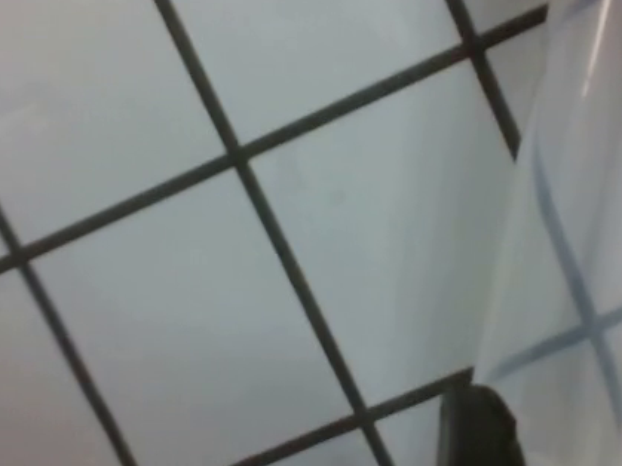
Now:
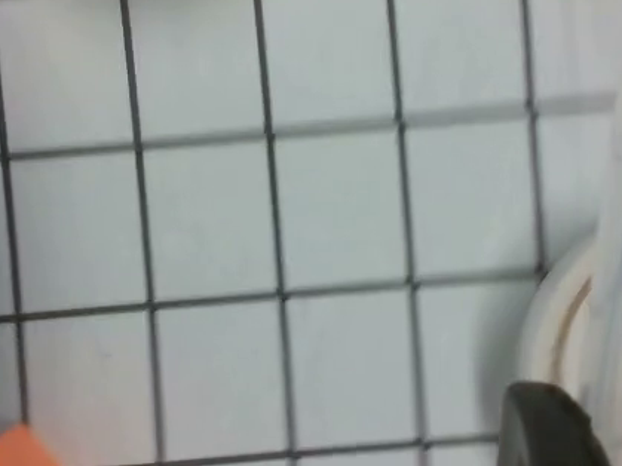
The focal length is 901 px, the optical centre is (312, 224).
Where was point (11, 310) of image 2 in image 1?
out of view
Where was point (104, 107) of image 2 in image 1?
out of view
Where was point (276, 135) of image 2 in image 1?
out of view
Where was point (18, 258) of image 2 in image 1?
out of view
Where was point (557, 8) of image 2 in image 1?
out of view
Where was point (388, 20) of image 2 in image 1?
out of view
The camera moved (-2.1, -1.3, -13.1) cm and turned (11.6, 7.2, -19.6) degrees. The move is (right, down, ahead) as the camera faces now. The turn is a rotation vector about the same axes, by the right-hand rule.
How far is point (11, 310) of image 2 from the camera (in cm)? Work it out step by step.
Match in image 1: out of view, so can't triangulate
Depth by eye ≈ 27.5 cm
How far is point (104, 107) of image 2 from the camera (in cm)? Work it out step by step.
Match in image 1: out of view, so can't triangulate
Depth by eye ≈ 27.5 cm
